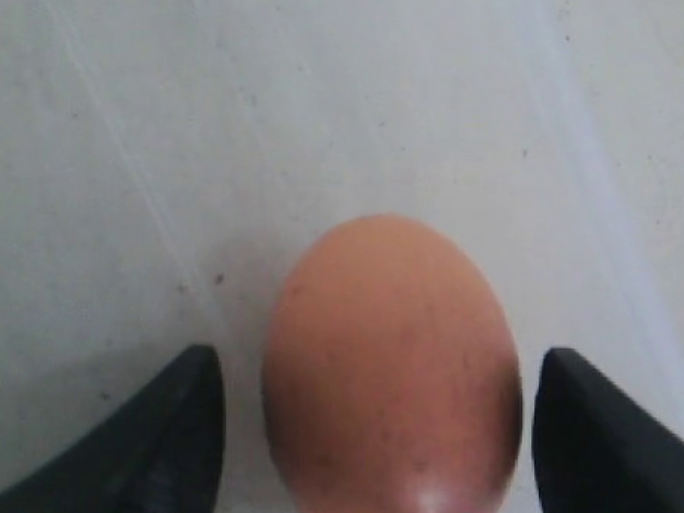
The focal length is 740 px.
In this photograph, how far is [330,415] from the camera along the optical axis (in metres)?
0.10

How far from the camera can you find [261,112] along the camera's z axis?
0.482 ft

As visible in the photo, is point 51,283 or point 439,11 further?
point 439,11

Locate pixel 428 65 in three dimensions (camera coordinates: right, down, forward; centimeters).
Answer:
(2.1, -4.5, 17.1)

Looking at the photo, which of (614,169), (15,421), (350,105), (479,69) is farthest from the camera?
(614,169)

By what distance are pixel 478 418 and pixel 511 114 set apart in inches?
4.03

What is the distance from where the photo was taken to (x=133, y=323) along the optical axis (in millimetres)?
132

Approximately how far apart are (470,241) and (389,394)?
8.1cm

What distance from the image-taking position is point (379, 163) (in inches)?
6.37

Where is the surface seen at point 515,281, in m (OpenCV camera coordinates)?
(0.043, 0.006, 0.182)

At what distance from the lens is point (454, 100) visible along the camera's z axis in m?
0.17

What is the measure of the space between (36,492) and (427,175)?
0.364 feet

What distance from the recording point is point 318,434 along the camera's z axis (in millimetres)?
104

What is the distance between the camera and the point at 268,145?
0.15 metres

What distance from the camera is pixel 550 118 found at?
192 mm

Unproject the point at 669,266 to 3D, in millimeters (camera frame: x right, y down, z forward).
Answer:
(97, 3, 215)

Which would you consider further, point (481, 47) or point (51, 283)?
point (481, 47)

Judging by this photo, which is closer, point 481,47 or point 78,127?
point 78,127

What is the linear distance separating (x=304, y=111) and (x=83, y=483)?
91mm

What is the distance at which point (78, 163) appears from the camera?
0.423ft

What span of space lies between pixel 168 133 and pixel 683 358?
16.2 centimetres

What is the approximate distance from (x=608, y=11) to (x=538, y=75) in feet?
0.13

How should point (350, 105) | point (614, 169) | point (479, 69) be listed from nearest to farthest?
point (350, 105), point (479, 69), point (614, 169)
